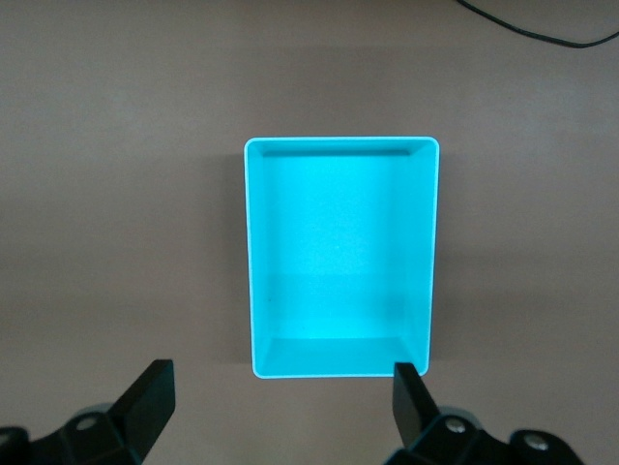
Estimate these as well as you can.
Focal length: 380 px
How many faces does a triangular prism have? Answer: Five
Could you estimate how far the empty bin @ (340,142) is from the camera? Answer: Somewhere near 49.4 centimetres.
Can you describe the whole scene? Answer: A bright blue rectangular tray with nothing in it sits on a plain grey-brown surface. Two black gripper fingers reach in from the bottom corners, and a thin dark cable curves across the top right.
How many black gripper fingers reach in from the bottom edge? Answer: Two
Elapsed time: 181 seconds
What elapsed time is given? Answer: The elapsed time is 181 seconds.
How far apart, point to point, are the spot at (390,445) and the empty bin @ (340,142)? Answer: Looks like 51.2 centimetres.
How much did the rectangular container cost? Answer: Can't tell from the photo
